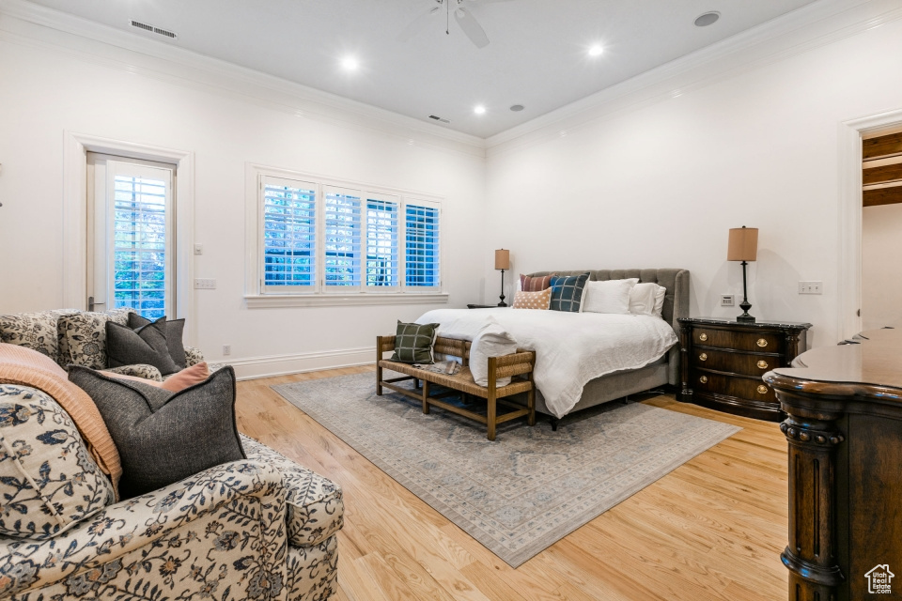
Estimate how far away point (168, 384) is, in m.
1.22
